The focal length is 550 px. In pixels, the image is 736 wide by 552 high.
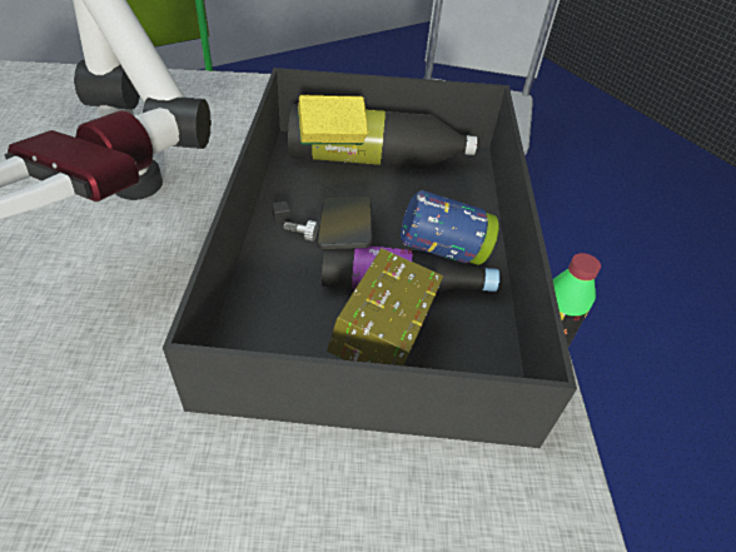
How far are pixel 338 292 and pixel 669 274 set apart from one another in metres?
1.868

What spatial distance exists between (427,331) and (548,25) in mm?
1658

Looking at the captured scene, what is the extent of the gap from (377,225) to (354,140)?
14.6 cm

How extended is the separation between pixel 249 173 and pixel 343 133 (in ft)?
0.531

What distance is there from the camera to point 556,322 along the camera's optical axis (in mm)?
587

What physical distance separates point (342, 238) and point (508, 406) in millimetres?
303

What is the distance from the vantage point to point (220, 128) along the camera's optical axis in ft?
3.373

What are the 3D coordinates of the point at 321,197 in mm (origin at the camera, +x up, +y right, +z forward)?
(128, -77, 898)

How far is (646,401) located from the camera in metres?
1.774

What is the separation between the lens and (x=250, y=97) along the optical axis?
1115 millimetres

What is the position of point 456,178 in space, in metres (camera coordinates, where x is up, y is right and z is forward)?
(0.166, 0.149, 0.956)

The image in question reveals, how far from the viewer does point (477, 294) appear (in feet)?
2.520

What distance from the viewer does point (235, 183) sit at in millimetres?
734

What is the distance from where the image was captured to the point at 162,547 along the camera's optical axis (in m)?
0.513

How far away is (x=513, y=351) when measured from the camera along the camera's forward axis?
2.310 feet

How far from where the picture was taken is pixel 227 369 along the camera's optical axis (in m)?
0.548

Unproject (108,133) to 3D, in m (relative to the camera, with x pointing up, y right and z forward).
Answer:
(0.153, -0.279, 0.584)

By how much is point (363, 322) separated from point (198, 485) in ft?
0.787
